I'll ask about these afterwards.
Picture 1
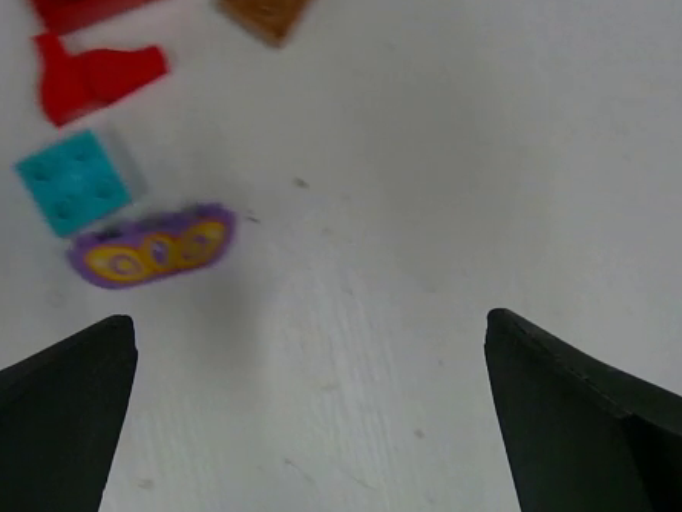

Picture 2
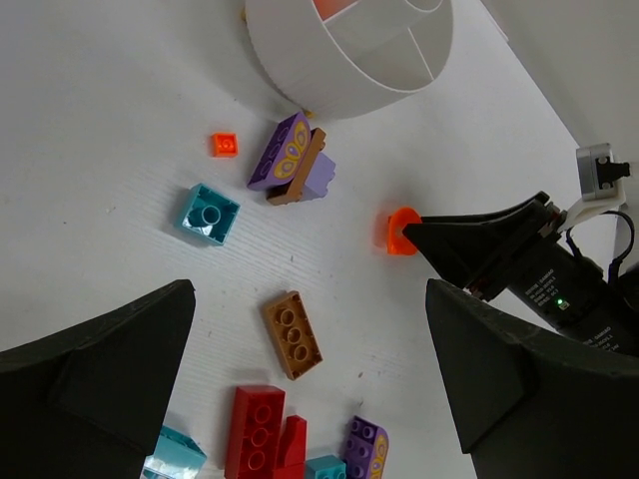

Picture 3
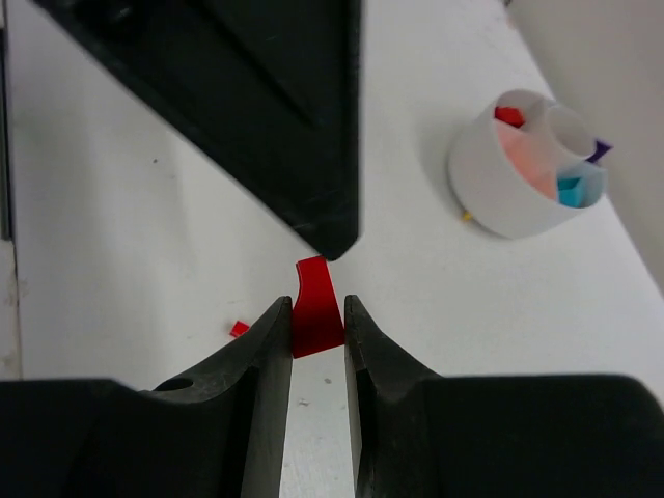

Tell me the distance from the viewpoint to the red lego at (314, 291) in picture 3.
14.4 cm
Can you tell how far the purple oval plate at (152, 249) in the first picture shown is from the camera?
22.4 cm
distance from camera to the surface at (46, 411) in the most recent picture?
3.2 cm
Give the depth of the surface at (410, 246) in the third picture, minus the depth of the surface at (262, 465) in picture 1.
15.8 cm
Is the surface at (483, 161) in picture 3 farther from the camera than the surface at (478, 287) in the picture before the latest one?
yep
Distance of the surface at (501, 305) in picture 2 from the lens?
51.3 cm
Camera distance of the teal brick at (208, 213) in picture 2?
26.7 cm
